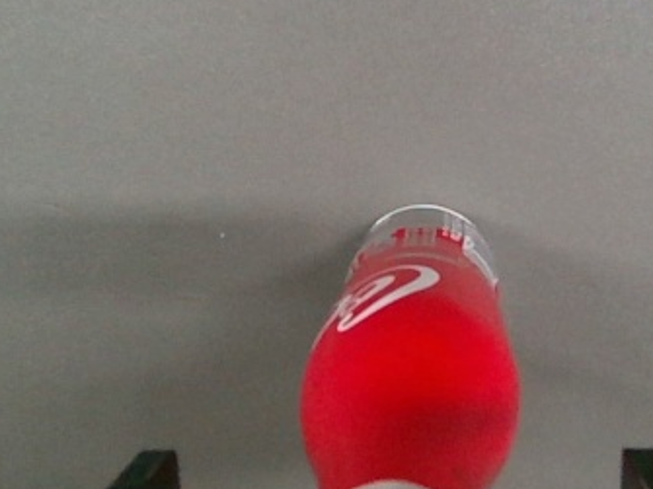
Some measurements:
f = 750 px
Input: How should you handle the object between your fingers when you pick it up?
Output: Grip its sides gently without crushing it.
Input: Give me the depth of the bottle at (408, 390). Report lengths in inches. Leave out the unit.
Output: 6.1
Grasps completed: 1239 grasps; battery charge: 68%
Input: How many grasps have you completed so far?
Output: 1239 grasps
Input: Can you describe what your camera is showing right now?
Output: A shiny object with a rounded body and lettering sits in front of a plain grey surface, with soft shadows to either side. Two dark shapes, probably the gripper's fingertips, show at the bottom edge. The rest of the surface is mostly empty.
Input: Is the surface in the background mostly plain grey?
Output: Yes, the background surface is mostly plain grey.
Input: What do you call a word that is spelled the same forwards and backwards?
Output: A palindrome
